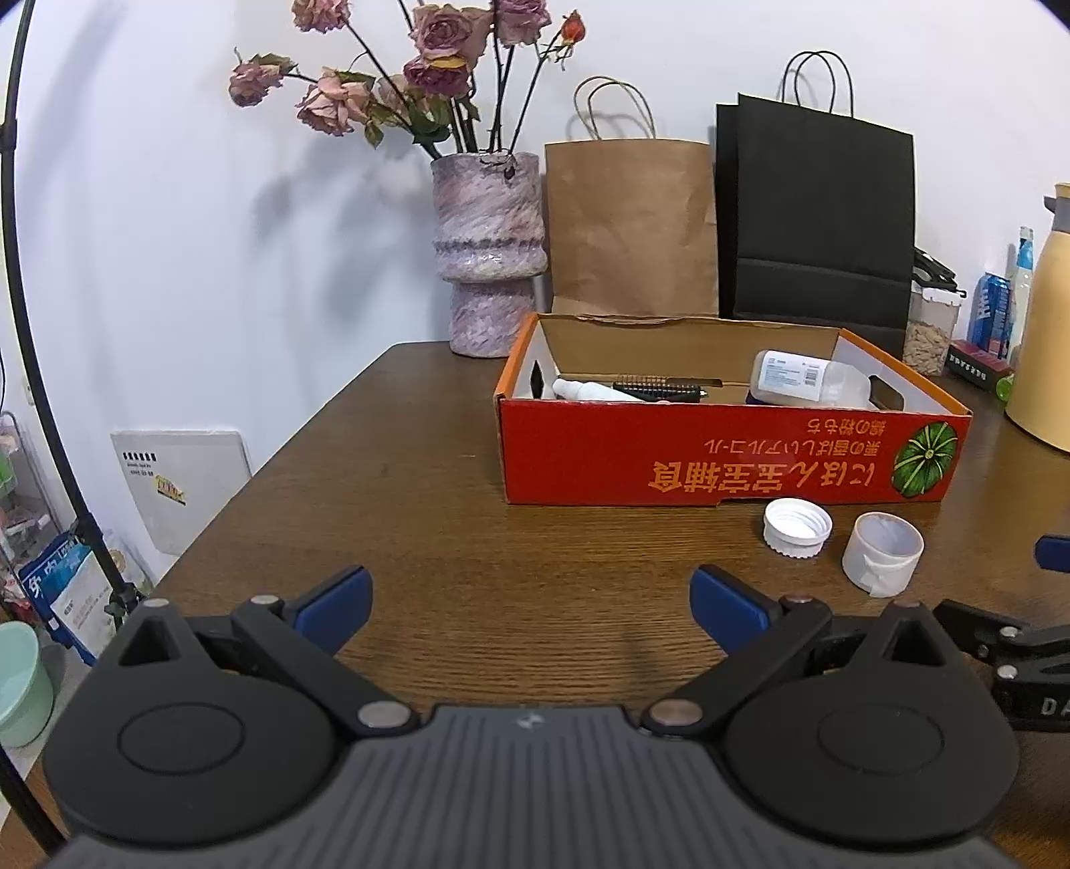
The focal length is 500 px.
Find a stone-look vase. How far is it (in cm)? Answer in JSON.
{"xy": [488, 197], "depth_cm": 48.2}
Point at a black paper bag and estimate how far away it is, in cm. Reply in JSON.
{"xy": [815, 191], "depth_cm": 45.0}
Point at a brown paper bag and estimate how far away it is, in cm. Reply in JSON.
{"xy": [629, 206], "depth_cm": 53.0}
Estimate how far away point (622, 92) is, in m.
0.513
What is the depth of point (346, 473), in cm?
34.6
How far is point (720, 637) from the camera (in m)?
0.115
